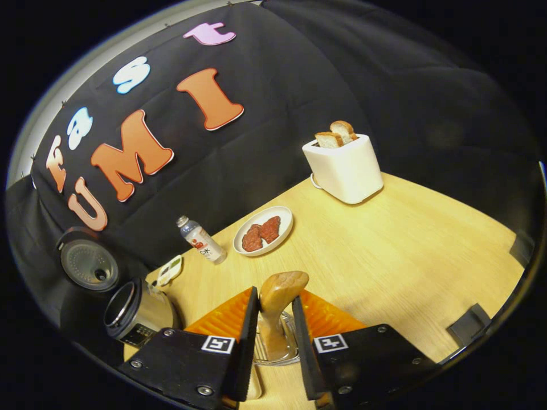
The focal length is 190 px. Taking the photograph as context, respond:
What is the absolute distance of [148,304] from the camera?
0.949 feet

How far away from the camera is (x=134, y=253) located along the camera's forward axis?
0.744 metres

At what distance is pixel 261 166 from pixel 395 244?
57.3cm

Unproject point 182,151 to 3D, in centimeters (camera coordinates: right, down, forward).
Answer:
(-35.1, -23.4, 61.0)

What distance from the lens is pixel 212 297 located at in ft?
1.331

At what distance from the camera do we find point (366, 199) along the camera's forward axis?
1.392 ft

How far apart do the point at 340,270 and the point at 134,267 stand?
1.142m

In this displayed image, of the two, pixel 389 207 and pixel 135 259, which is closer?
pixel 389 207

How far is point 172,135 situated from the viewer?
22.54 inches

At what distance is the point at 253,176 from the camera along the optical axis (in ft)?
2.350

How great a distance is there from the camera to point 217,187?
0.704m

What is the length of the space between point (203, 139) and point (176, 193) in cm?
27.2

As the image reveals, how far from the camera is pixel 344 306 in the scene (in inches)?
8.93

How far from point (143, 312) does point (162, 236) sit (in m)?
0.551

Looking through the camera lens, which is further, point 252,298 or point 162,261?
point 162,261

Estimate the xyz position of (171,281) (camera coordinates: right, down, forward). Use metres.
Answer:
(-0.412, 0.347, 0.592)

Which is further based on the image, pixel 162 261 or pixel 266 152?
pixel 162 261
